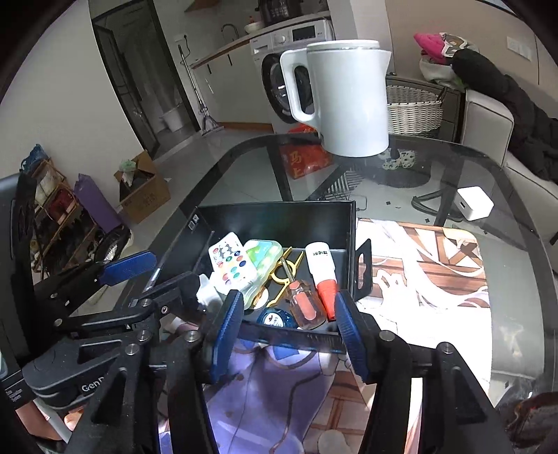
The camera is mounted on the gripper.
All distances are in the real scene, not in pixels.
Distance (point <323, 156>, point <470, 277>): 32 centimetres.
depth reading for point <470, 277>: 17 centimetres.
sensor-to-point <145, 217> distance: 125 centimetres.
